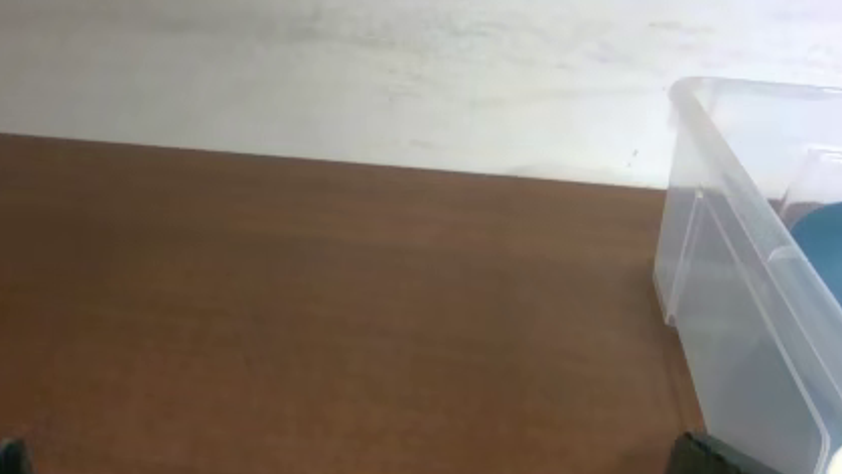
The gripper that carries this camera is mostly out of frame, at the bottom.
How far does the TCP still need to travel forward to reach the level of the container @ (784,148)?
338 millimetres
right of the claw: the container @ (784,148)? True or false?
True
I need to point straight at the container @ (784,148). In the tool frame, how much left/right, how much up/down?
Right 279 millimetres, down 61 millimetres
